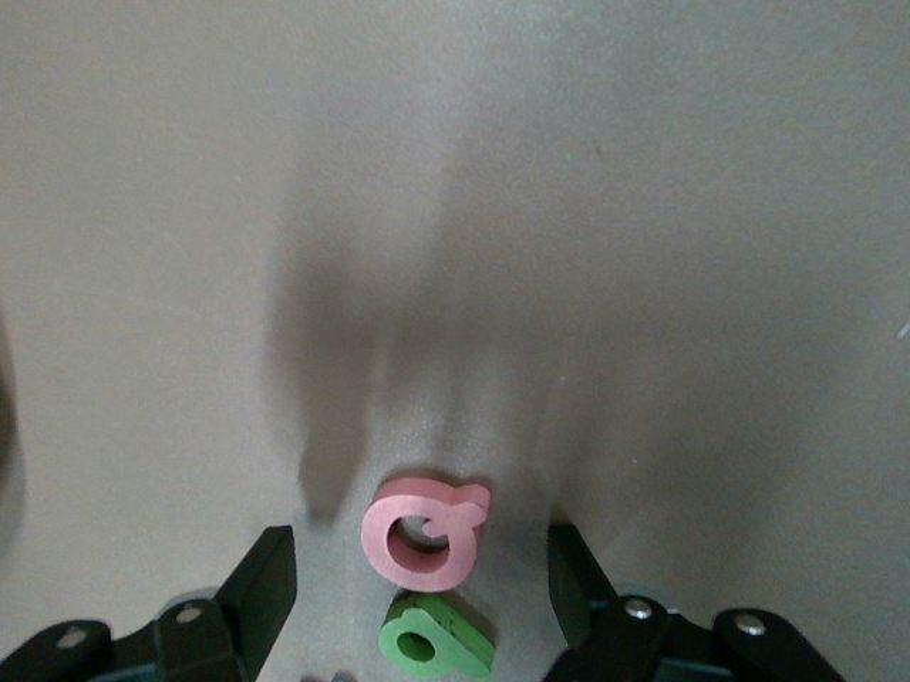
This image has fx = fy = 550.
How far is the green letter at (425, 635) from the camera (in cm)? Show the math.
True span ≈ 3.1 cm
Edges: (378, 635), (484, 635)
Span in the image = 484 - 378 = 106 px
Distance = focal length · true span / span in the image = 550 · 3.1 / 106 = 16.1 cm
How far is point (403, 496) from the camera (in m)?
0.142
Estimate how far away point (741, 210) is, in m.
0.113
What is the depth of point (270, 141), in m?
0.126
